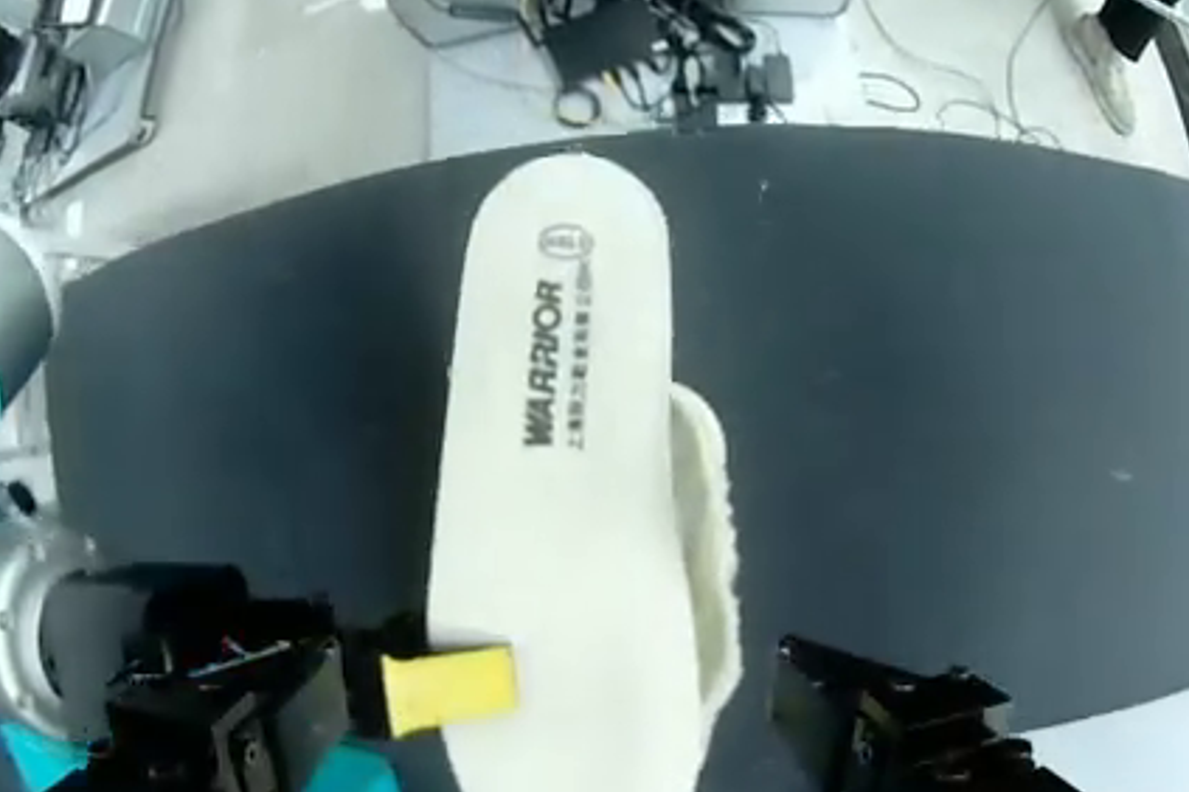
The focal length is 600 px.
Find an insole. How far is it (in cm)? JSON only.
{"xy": [557, 537], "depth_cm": 17.5}
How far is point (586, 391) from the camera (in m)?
0.178
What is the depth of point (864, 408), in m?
0.293
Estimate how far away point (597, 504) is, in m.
0.175
